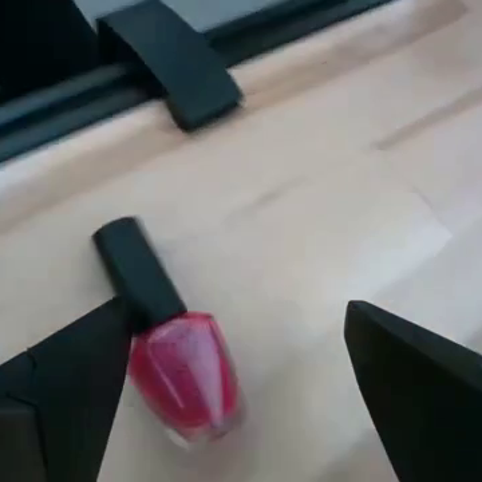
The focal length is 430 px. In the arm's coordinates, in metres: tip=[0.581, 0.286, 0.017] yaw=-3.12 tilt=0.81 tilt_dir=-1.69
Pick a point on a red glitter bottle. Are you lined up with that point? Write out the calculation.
Red glitter bottle: at (170, 356)
Where the gripper would land if it went straight down: (224, 336)
Gap right in the image ≈ -0.017 m
Gap up in the image ≈ -0.010 m
Image right, in the arm's axes = (cos(yaw), sin(yaw)) = (cos(-3.12), sin(-3.12)) = (-1.000, -0.022)
Image up, in the arm's axes = (-sin(yaw), cos(yaw)) = (0.022, -1.000)
Move = gap right × image right + gap up × image up = -0.017 × (-1.000, -0.022) + (-0.010) × (0.022, -1.000) = (0.017, 0.010) m
New position = tip + move = (0.581, 0.286) + (0.017, 0.010) = (0.598, 0.296) m
Distance to move = √(0.017² + 0.010²) = 0.01972 m
Lined up (within 0.02 m)? 0.01972 < 0.02, so yes
